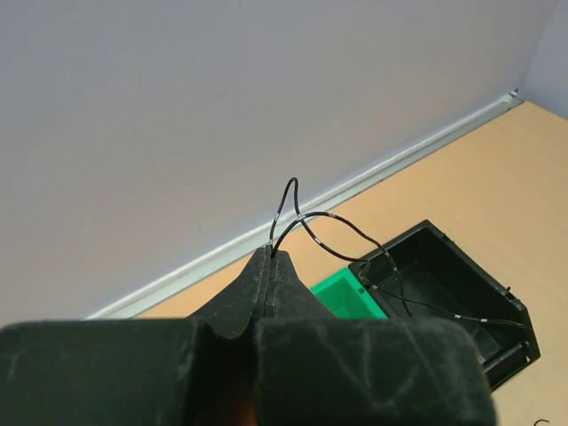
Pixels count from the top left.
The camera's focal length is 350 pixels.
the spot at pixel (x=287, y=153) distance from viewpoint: 48.5 cm
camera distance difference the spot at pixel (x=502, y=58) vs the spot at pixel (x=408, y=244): 16.2 cm
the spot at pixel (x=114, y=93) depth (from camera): 31.8 cm
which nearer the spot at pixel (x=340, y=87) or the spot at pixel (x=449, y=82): the spot at pixel (x=340, y=87)
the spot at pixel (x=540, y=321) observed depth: 40.9 cm
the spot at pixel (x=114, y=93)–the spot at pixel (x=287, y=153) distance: 23.3 cm
